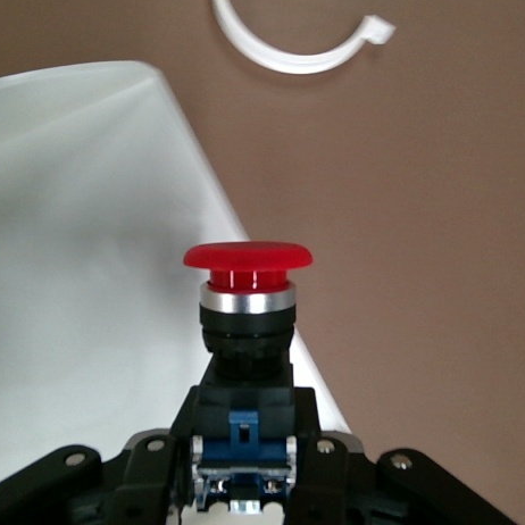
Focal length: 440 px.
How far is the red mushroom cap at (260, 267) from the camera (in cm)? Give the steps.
Actual size ≈ 3.5 cm
Edge pixels: (190, 267), (305, 267)
Apparent size = 305 - 190 = 115 px
Depth = focal length * actual size / apparent size = 440 * 3.5 / 115 = 13.4 cm
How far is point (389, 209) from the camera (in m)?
0.438
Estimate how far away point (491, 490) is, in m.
0.454
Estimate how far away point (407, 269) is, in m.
0.440
